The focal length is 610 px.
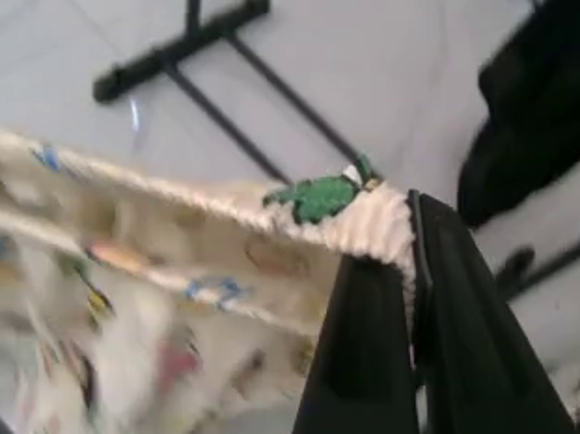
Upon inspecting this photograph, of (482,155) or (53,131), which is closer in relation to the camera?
(482,155)

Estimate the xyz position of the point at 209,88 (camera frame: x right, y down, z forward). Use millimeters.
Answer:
(-143, -236, 1138)

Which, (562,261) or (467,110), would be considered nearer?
(562,261)

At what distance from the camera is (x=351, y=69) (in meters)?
1.224

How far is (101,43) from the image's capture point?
1127mm

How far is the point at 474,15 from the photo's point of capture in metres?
1.356

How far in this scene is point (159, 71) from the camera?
1.110 m

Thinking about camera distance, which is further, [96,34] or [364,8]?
[364,8]

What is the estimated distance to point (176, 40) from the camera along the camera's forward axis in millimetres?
1117

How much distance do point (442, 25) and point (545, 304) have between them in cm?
65.2

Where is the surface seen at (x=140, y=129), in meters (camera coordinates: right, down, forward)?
(-0.251, -0.150, 1.071)

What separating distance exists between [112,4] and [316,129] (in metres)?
0.441

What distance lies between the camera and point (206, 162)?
1.071 m

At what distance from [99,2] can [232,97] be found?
0.301m

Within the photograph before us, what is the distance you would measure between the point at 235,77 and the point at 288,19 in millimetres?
190

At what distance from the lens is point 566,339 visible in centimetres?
105.9

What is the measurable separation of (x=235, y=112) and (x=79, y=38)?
0.991 feet

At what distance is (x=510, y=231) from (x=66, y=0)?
928mm

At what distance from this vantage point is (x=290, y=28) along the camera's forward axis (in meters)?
1.235

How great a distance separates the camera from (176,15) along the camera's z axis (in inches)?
46.75

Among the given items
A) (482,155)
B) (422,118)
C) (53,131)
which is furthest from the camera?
(422,118)

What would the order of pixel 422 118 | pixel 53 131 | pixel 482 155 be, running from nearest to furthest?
1. pixel 482 155
2. pixel 53 131
3. pixel 422 118

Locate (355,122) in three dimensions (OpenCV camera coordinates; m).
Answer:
(0.129, -0.184, 1.173)
